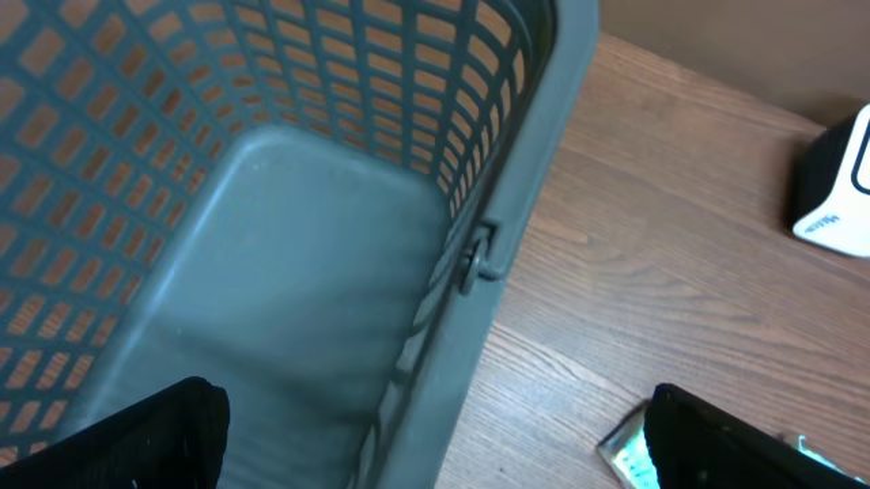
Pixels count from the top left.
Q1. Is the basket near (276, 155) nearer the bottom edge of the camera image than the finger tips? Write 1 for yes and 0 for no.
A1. 0.

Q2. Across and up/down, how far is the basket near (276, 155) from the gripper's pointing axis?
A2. Shift 6.2 in left and 1.6 in down.

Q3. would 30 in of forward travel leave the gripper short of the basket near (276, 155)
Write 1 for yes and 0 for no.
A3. 0

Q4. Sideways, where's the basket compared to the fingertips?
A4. That's 6.2 in left.

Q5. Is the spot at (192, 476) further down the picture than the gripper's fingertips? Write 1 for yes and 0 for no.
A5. 1.

